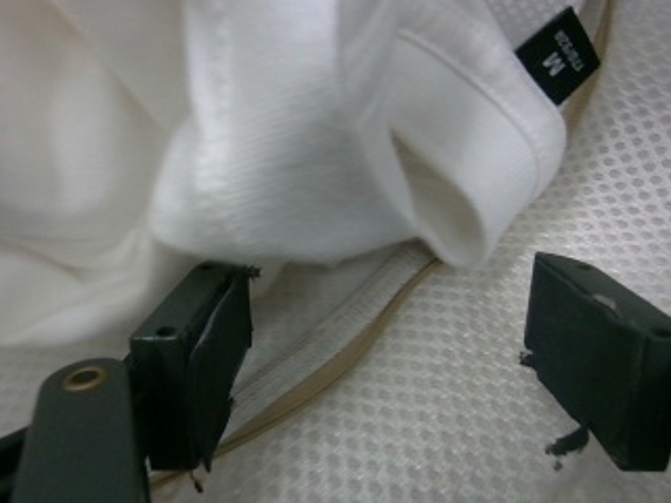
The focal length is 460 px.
Point (x=342, y=292) lies at roughly 13.2 cm from the camera.
The z-distance from the camera to point (x=97, y=283) is 9.8 cm.
Point (x=181, y=432) sits 6.8 cm from the camera.
Of point (x=388, y=267) and point (x=642, y=319), the one in front from the camera's view is point (x=642, y=319).
From the viewpoint of this photo, point (x=581, y=392) is 7.3 cm away.
